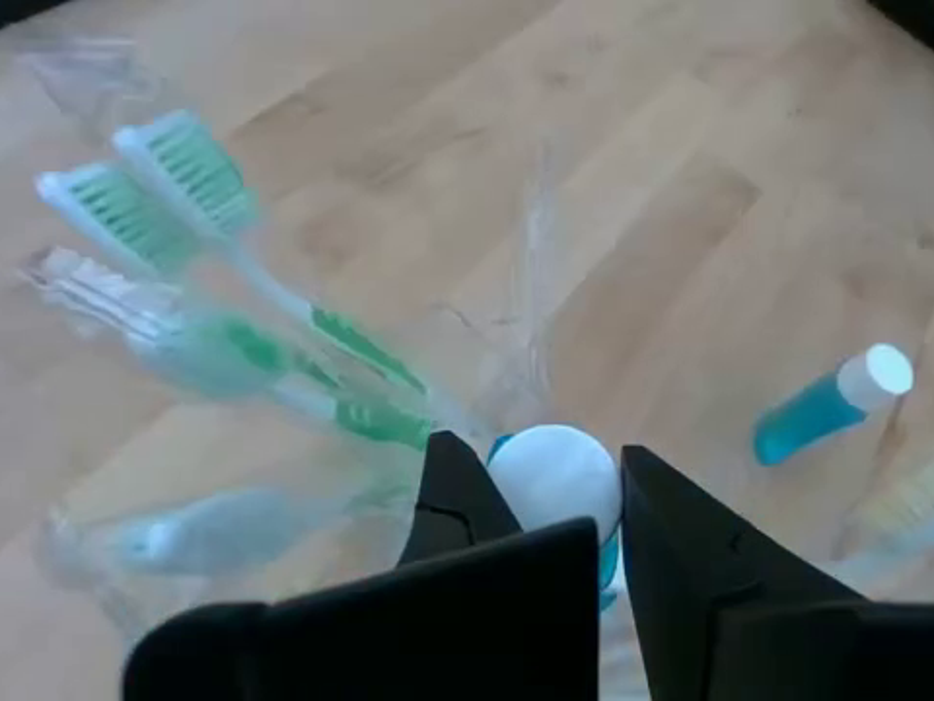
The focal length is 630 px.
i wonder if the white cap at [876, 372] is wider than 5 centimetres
Nope
